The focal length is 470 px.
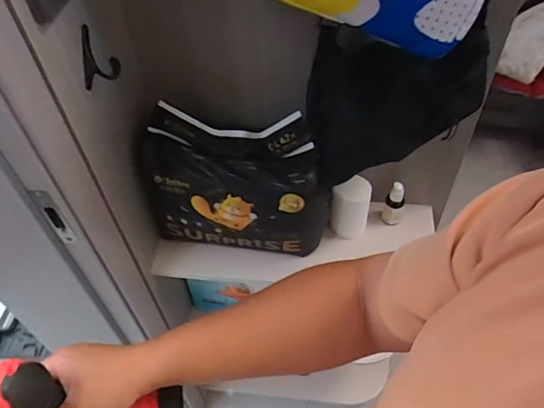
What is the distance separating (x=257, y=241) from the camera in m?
0.859

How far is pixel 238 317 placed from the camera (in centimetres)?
42.6

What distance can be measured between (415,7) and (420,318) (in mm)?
334

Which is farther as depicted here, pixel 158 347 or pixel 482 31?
pixel 482 31

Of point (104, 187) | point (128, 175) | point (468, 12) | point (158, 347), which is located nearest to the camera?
point (158, 347)

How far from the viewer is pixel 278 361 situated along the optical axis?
1.411ft

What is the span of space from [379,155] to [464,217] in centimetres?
34.4

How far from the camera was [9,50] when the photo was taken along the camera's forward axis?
0.488 meters

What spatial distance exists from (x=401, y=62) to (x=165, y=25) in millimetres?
418

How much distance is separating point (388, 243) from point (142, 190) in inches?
18.92

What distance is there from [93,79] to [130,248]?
315mm

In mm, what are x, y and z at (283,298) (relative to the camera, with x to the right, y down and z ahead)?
(11, 86, 424)

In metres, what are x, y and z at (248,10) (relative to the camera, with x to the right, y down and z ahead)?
(-0.037, -0.300, 0.722)

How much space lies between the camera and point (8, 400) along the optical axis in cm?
34.5

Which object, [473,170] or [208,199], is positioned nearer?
[208,199]

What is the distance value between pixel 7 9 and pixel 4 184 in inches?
9.00

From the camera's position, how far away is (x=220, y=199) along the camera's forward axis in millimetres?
779

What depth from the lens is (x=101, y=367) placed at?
0.409 meters

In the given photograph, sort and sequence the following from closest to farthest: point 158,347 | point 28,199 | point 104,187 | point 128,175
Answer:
point 158,347
point 28,199
point 104,187
point 128,175

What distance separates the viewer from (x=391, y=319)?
0.346 metres

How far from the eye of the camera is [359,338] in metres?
0.430

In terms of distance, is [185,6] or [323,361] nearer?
[323,361]

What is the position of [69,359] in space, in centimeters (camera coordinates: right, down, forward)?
(-18.1, 13.9, 41.6)
